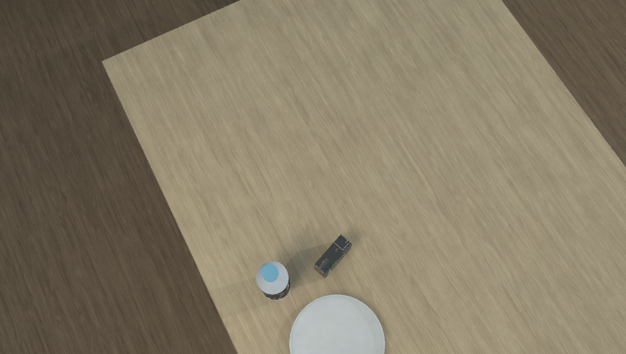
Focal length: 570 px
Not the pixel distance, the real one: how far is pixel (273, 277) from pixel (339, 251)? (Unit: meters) About 0.187m
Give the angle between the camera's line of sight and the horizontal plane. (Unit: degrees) About 72 deg
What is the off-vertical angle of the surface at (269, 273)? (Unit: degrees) About 90 deg
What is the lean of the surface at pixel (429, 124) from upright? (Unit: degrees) About 90 deg
